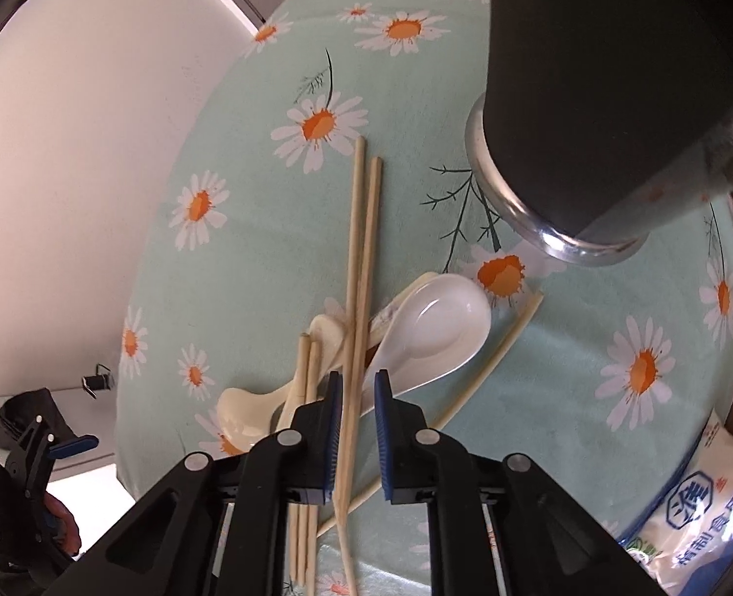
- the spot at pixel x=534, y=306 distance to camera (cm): 12.5
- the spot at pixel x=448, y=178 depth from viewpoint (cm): 14.0
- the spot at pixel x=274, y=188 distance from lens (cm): 16.6
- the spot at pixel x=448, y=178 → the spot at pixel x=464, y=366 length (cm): 9.3
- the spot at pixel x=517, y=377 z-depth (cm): 12.5
